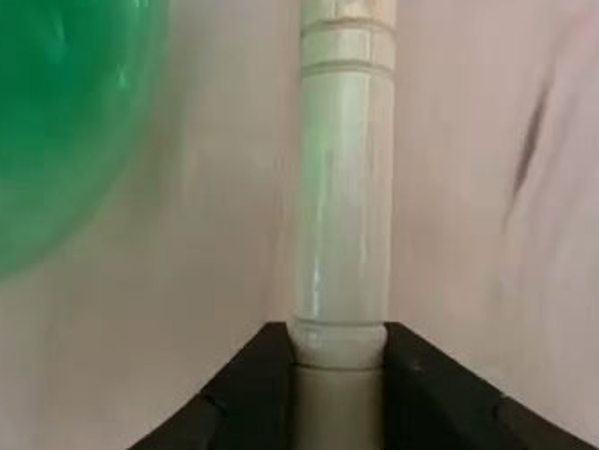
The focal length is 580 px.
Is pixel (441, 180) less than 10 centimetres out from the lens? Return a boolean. false
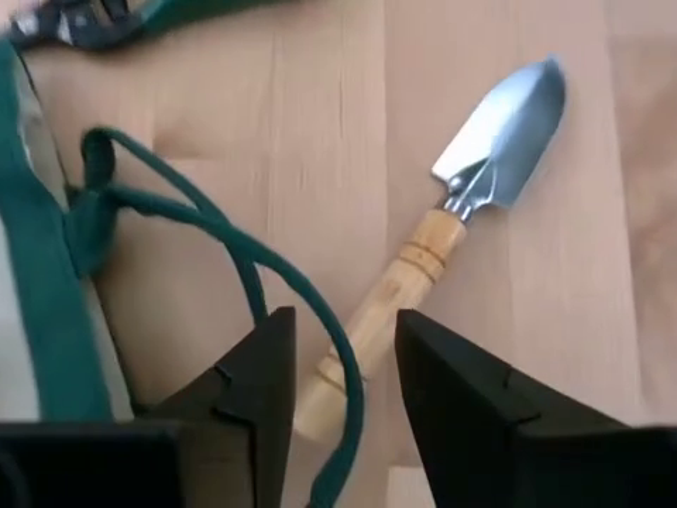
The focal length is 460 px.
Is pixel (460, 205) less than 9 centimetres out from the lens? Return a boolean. false
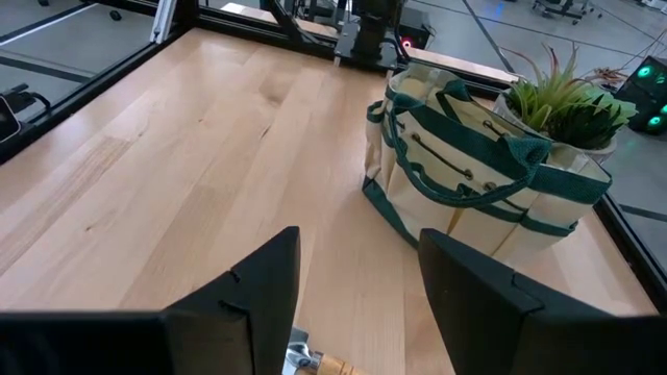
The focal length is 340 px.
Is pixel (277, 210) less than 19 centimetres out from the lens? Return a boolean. false
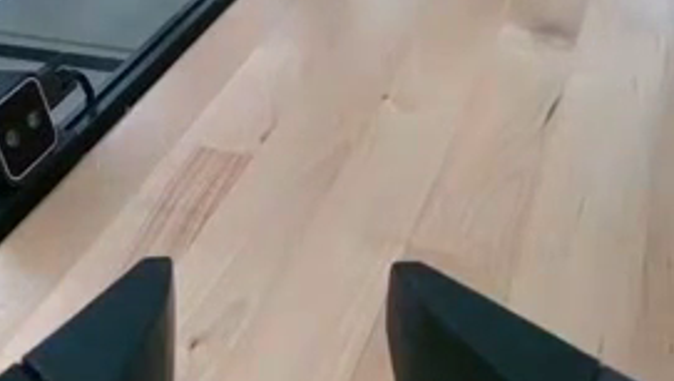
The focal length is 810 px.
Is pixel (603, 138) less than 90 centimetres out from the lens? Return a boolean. true
